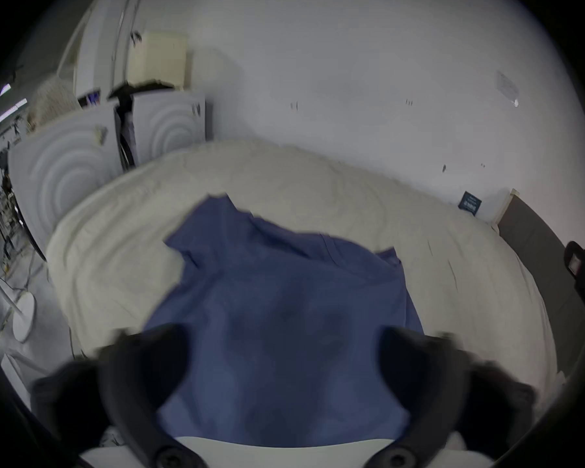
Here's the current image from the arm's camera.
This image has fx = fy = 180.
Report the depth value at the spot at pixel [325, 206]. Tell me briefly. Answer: About 48.1 centimeters.
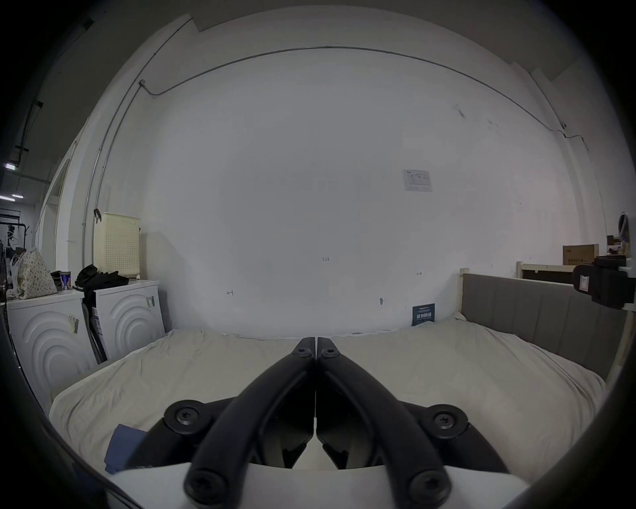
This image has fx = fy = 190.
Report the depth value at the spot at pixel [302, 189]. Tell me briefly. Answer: About 115.0 centimeters.
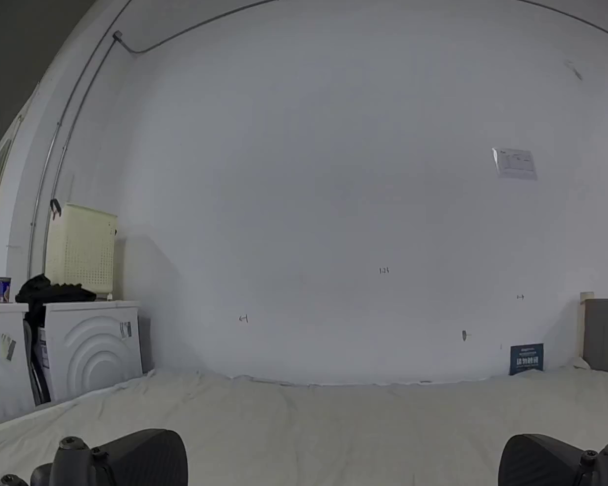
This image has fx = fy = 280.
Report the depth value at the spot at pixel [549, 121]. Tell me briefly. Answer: About 103.8 centimeters.
